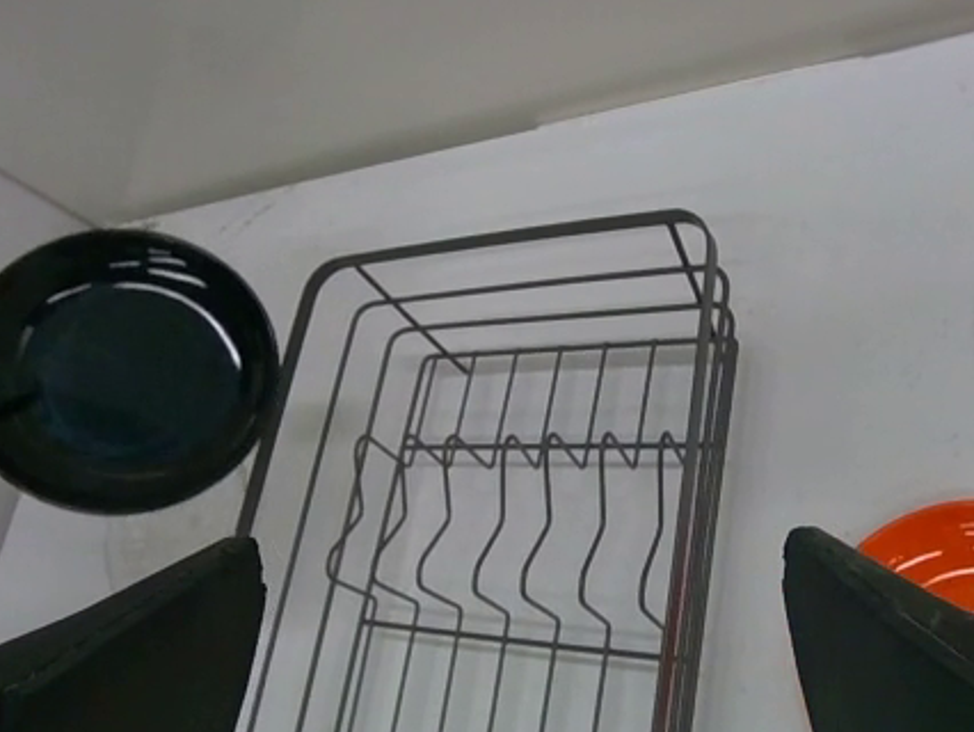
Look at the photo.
Operator: Which half of the picture (right or left) would you mask so that the glossy black round plate at pixel column 145, row 346 disappears? Format: JSON
Robot: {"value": "left"}
Operator: In a horizontally flipped, selfie-style version of this photo, is the glossy black round plate at pixel column 145, row 346 on the right or left? Format: JSON
Robot: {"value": "right"}
